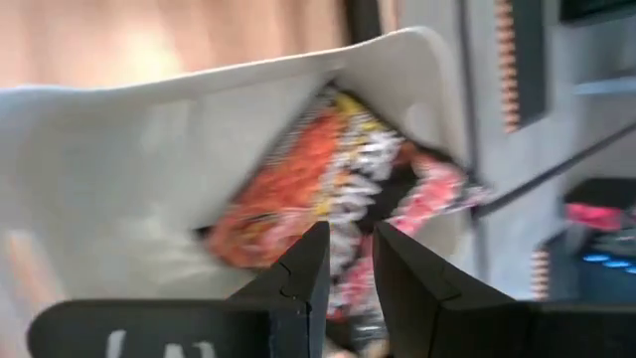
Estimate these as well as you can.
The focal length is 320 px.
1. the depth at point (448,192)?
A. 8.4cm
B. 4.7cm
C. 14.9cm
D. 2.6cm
C
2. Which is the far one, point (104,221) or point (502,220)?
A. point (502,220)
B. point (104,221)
A
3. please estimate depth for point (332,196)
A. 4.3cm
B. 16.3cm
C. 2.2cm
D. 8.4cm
B
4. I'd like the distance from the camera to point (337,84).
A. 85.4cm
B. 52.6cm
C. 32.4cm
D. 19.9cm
D
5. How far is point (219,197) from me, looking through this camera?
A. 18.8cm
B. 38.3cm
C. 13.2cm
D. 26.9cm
A
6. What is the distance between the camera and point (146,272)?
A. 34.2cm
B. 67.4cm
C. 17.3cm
C
